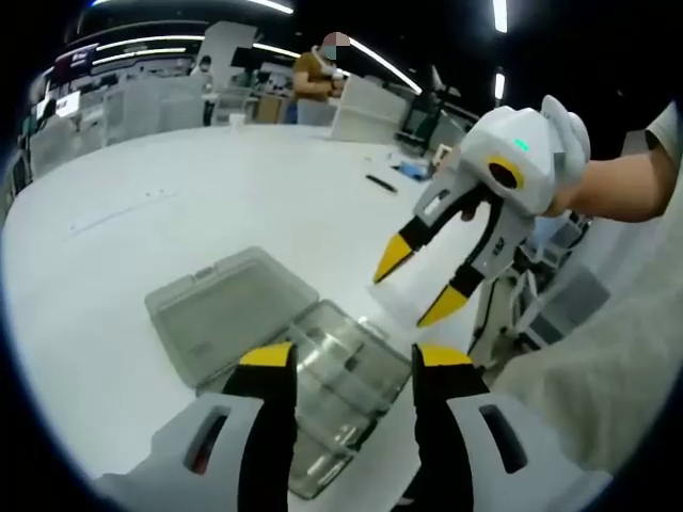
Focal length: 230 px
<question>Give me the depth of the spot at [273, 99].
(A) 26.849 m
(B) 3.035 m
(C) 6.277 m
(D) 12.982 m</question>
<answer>B</answer>
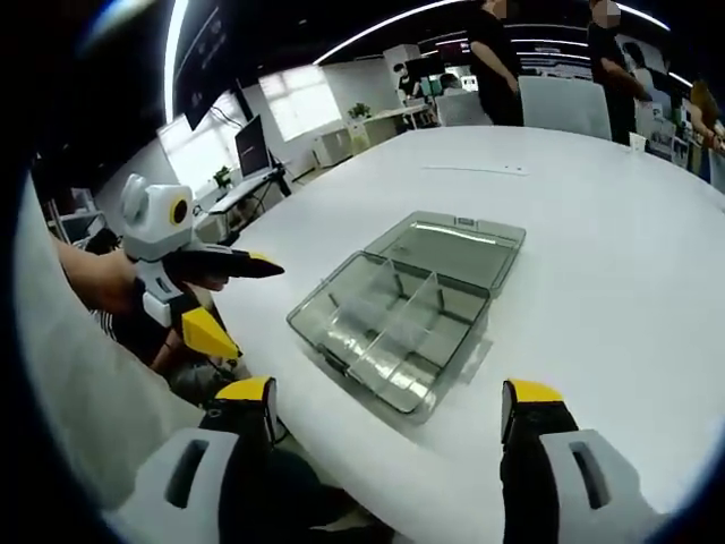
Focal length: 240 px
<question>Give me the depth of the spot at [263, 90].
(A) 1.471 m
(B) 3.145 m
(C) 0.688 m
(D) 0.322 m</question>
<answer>B</answer>
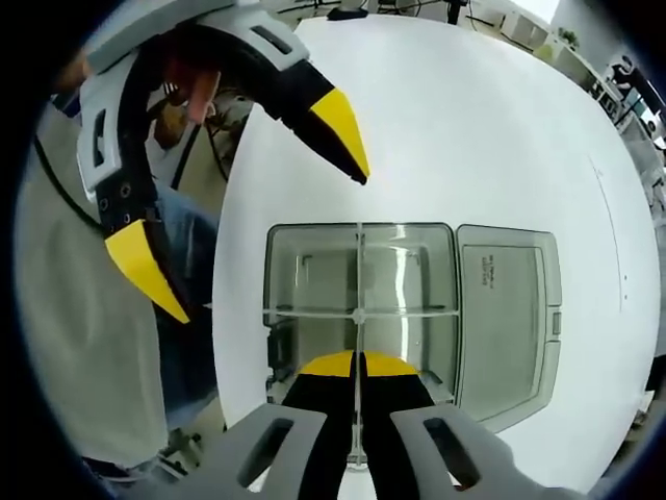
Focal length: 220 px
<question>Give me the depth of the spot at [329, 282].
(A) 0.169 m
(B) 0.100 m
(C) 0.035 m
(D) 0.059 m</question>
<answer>A</answer>
